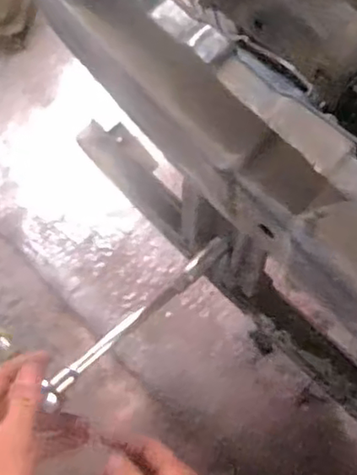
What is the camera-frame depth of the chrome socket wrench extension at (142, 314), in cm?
53.9
